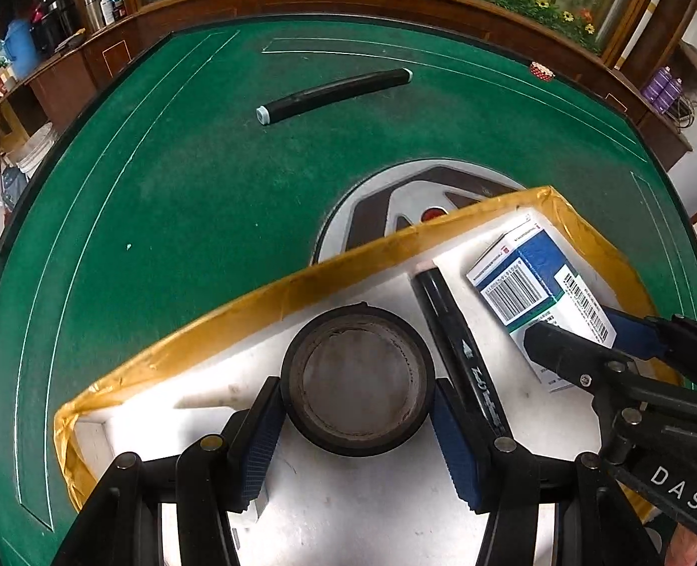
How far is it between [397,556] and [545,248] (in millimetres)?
157

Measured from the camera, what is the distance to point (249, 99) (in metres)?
0.214

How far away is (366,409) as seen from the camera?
0.106 metres

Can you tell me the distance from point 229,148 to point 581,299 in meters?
0.227

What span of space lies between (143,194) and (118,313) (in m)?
0.084

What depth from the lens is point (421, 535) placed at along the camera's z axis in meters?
0.099

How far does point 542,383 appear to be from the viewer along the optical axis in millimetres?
128

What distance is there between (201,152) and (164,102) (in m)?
0.113

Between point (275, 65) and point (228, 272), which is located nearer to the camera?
point (228, 272)

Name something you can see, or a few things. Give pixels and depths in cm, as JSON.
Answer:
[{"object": "long black marker-like bar", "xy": [462, 353], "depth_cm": 12.2}, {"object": "shallow white tray", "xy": [112, 438], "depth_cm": 10.4}, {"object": "round green felt table", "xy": [187, 199], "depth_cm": 16.7}]

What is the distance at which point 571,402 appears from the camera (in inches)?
4.95

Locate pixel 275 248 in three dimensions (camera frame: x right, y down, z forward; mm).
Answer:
(-38, -18, 156)

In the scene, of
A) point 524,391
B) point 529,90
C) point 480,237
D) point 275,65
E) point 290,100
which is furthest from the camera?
point 529,90

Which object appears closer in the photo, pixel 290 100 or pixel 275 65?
pixel 290 100

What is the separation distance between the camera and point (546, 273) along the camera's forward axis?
0.375 ft

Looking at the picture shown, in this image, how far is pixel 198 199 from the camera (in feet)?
0.549

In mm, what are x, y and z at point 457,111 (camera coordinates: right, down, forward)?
(93, -151, 225)

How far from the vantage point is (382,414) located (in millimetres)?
105
